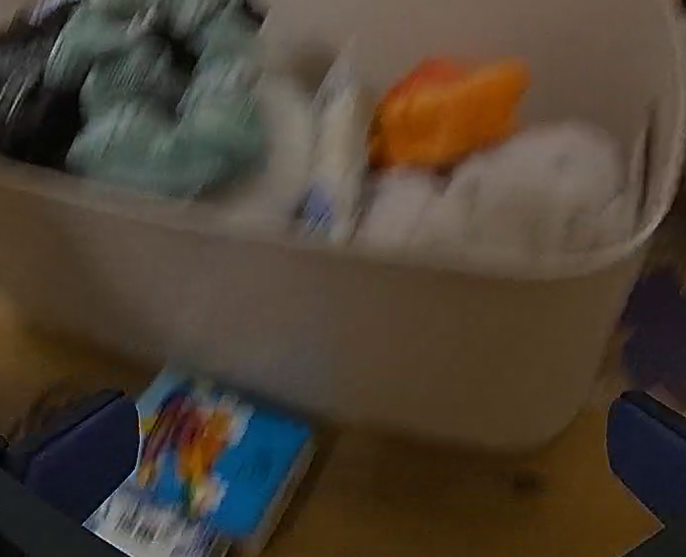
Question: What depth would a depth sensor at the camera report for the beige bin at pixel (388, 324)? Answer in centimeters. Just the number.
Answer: 20.8

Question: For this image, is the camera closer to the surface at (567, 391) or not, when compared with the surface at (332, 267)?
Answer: no

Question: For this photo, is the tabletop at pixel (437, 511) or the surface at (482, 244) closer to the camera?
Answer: surface at (482, 244)

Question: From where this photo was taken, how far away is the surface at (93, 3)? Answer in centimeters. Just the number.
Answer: 21.7

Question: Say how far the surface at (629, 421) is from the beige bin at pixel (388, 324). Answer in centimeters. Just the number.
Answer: 10.3

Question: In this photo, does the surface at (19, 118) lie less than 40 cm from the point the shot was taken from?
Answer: yes

